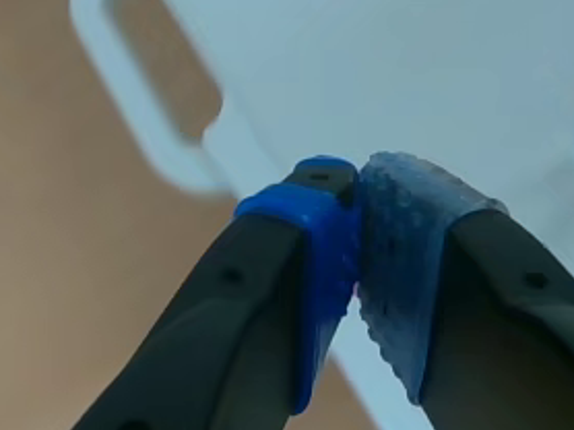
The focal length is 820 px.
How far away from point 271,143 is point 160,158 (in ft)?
0.181

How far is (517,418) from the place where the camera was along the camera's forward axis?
0.288ft

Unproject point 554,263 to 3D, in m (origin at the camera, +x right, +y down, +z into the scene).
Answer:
(0.031, 0.006, 0.096)

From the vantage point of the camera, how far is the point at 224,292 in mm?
91

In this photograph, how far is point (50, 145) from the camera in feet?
2.088

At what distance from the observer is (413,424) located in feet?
0.981

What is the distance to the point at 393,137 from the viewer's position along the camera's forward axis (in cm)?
33.0

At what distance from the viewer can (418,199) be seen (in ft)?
0.366

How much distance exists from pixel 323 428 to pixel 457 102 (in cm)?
28.6

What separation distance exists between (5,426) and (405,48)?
419 millimetres

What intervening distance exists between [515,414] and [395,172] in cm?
4.3

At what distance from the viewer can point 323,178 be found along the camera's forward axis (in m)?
0.123

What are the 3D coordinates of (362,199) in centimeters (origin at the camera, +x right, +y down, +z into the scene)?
(1.2, -0.2, 12.5)

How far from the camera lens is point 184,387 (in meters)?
0.075

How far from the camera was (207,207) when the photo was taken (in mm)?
592

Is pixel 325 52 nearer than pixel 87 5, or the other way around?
pixel 325 52

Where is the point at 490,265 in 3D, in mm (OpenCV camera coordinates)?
(23, 6, 95)

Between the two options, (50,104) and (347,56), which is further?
(50,104)

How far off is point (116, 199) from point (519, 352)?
1.794ft

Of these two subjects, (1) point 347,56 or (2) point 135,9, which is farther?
(2) point 135,9

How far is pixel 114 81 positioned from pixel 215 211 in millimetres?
218

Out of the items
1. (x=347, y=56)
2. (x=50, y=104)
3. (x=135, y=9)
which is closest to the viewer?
(x=347, y=56)

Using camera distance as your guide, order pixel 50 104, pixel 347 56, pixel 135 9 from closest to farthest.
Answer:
pixel 347 56, pixel 135 9, pixel 50 104
